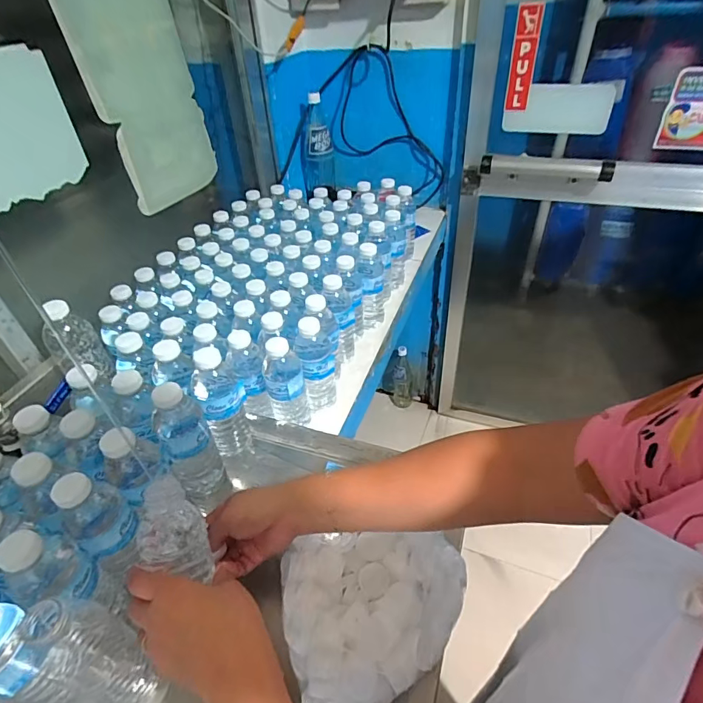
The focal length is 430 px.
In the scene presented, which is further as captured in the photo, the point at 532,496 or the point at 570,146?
the point at 570,146

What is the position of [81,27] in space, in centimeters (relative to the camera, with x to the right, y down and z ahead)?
(-39.2, -47.0, 62.7)

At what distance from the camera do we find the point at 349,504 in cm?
41.0

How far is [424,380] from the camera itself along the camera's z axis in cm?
170.2

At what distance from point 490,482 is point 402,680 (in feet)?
0.639

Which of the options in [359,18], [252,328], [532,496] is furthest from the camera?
[359,18]

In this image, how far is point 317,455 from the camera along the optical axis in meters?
0.613

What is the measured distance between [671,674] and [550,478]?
7.03 inches

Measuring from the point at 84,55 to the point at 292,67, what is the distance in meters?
0.606

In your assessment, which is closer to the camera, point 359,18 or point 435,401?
point 359,18

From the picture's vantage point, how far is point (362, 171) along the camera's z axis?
1.293 meters

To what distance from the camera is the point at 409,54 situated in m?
1.037

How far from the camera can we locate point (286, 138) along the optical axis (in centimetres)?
113.8

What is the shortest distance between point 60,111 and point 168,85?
0.215 metres

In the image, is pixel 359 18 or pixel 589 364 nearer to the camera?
pixel 359 18

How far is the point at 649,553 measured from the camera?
23.9 cm

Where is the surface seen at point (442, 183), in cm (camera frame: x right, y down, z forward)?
(26.3, -48.8, 125.4)

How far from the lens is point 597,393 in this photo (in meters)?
1.960

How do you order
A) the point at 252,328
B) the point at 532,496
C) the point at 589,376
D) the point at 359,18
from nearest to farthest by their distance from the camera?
1. the point at 532,496
2. the point at 252,328
3. the point at 359,18
4. the point at 589,376

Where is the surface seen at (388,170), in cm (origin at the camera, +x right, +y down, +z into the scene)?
(10.8, -53.4, 127.6)

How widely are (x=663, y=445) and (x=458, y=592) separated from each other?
0.270 meters

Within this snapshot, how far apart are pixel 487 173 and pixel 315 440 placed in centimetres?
82.8

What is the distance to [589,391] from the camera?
6.462ft
